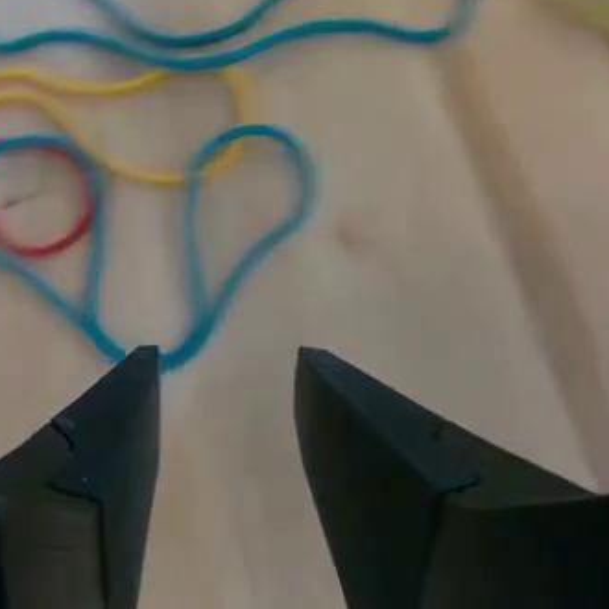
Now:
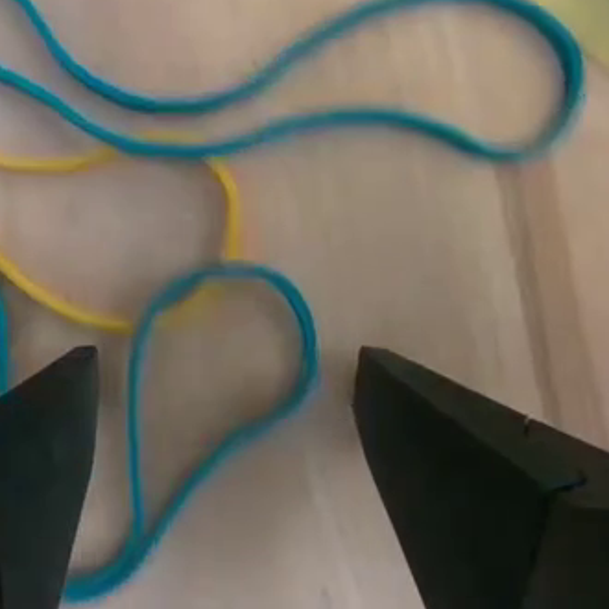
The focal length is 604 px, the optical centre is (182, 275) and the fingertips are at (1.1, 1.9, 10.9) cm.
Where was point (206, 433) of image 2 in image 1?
[242, 246]
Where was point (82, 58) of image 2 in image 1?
[137, 20]
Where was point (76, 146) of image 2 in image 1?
[138, 73]
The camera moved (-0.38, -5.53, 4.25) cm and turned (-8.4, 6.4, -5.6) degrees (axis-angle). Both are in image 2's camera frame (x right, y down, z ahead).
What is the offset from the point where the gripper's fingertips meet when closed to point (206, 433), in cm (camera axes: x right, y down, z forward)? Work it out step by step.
Match in image 1: (242, 246)
Lens distortion: small
Without the rotation = (242, 246) rotated by (8.4, -6.4, 5.6) degrees = (182, 159)
Shift in y = 159 - 433 = -274 px
Pixels from centre = 159 - 275 = -116 px
Depth = (focal length · move down - pixels from centre · move ahead) / shift = (604 · (-5.53) - (-116) · 4.25) / (-274) = (-3340.12 - (-493)) / (-274) = -2847.12 / (-274) = 10.4 cm
Right of the camera = (x - centre x) · depth / focal length = (206 - 182) · 10.4 / 604 = 0.4 cm
Down from the camera = (y - centre y) · depth / focal length = (433 - 275) · 10.4 / 604 = 2.7 cm
Offset = (right, down, depth) - fingertips = (0.4, 2.7, 10.4) - (1.1, 1.9, 10.9) = (-0.7, 0.8, -0.5) cm
Between the fingers? yes
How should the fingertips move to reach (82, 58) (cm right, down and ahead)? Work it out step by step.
Match in image 1: (137, 20)
Lens distortion: small
Without the rotation = (137, 20) rotated by (8.4, -6.4, 5.6) degrees = (94, -103)
Shift in y = -103 - 58 = -161 px
Pixels from centre = -103 - 275 = -378 px
Depth = (focal length · move down - pixels from centre · move ahead) / shift = (604 · (-5.53) - (-378) · 4.25) / (-161) = (-3340.12 - (-1606.5)) / (-161) = -1733.62 / (-161) = 10.8 cm
Right of the camera = (x - centre x) · depth / focal length = (82 - 182) · 10.8 / 604 = -1.8 cm
Down from the camera = (y - centre y) · depth / focal length = (58 - 275) · 10.8 / 604 = -3.9 cm
Offset = (right, down, depth) - fingertips = (-1.8, -3.9, 10.8) - (1.1, 1.9, 10.9) = (-2.9, -5.8, -0.1) cm
Between the fingers? no
